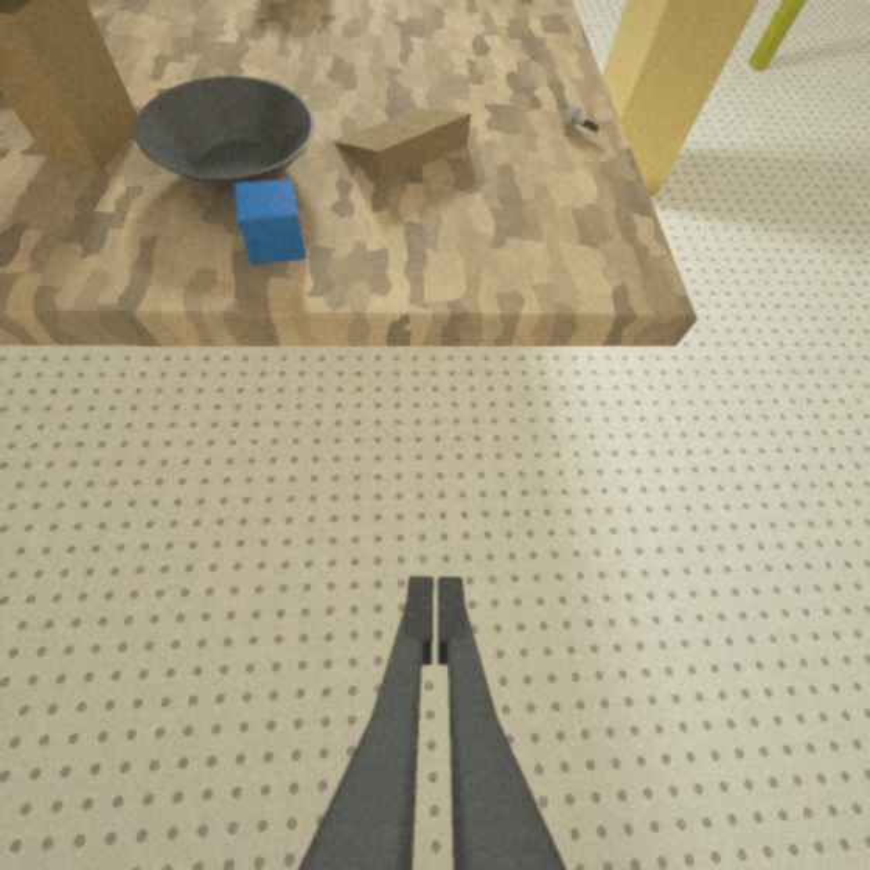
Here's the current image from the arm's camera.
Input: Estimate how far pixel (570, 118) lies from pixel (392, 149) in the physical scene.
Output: 0.150 metres.
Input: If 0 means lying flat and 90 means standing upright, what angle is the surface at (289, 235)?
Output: 90°.
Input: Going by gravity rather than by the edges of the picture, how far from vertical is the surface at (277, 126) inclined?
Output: 44°.
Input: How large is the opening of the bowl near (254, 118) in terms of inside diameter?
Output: 0.102 metres.
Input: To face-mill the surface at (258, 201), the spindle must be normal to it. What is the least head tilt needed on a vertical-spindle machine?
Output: 0°.
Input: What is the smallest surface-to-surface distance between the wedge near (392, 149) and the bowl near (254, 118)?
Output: 0.029 metres.
